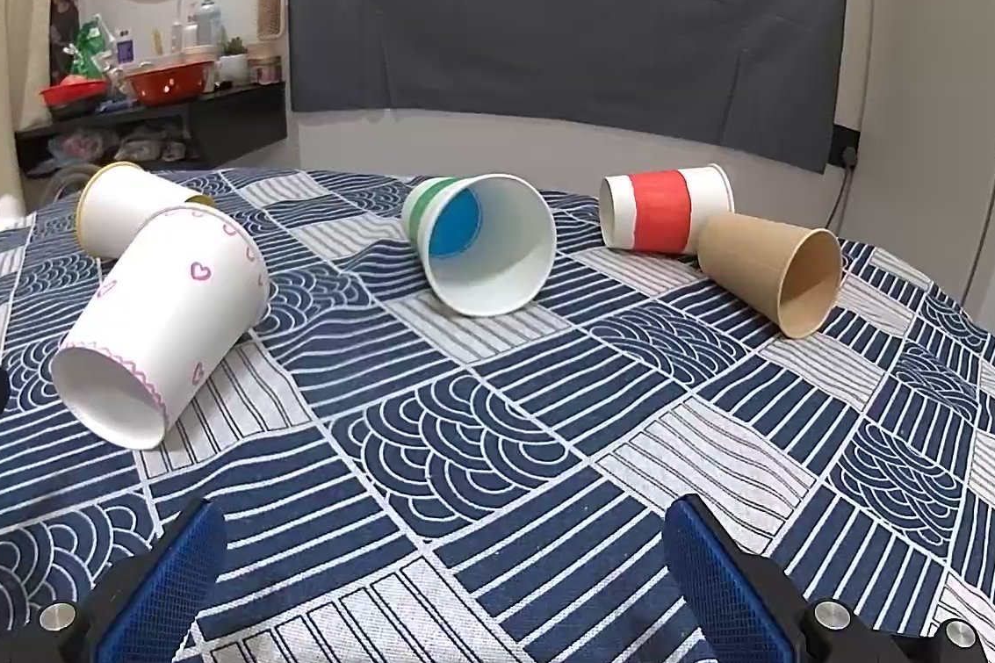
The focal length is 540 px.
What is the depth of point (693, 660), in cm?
12.3
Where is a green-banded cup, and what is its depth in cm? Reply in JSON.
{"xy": [484, 246], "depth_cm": 32.4}
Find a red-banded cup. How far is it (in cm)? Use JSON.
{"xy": [668, 208], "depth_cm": 34.6}
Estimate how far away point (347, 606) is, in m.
0.14
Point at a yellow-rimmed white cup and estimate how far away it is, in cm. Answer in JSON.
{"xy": [124, 206], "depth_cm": 30.4}
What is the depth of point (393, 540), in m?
0.16
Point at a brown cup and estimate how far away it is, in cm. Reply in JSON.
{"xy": [774, 272], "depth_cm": 26.5}
